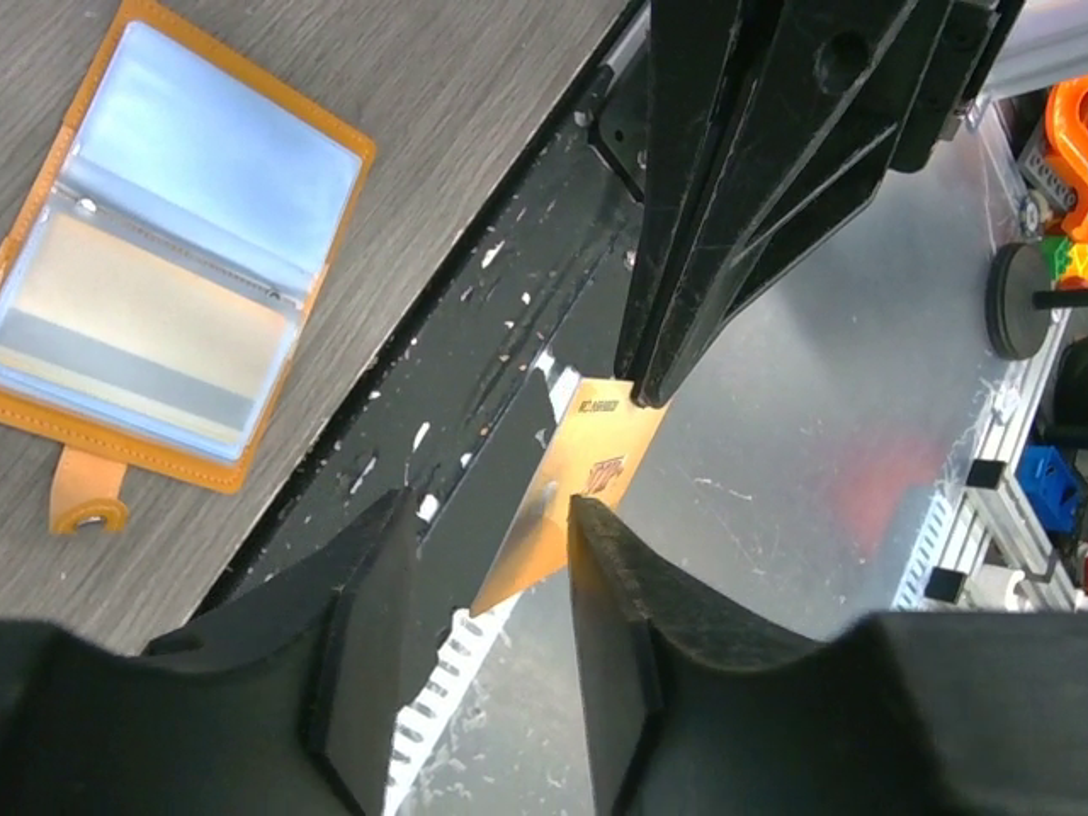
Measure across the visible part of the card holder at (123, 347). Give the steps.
True span: about 17.9 cm
Opposite edges: (52, 505), (263, 72)
Span in pixels = sqrt((263 - 52)^2 + (505 - 72)^2) = 482 px
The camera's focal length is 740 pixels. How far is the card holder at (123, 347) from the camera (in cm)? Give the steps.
Distance from the camera = focal length * true span / span in pixels = 740 * 17.9 / 482 = 27.5 cm
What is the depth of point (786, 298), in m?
0.49
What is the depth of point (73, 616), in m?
0.26
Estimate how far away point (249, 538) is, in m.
0.30
